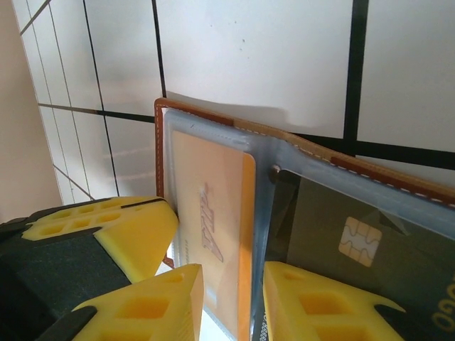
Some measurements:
you need to point at the dark chip card at pixel (x=341, y=234) - up or down in your camera picture?
up
Depth reading at the dark chip card at pixel (x=341, y=234), in millimetres? Leave out the unit.
73
From the wrist camera view, is the dark chip card at pixel (x=341, y=234) on the gripper's left side?
no
